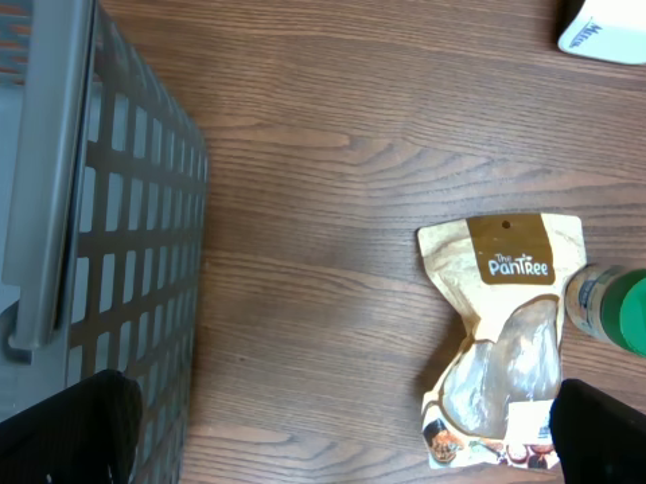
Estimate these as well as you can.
How much distance separates the camera from the surface at 399,274, in cm? Answer in JSON.
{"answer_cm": 40.4}

How much distance separates the camera from the surface at 469,116, in cm? Answer in JSON.
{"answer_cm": 39.7}

How much distance separates the camera from the surface at 395,65, in cm? Answer in JSON.
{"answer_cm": 40.0}

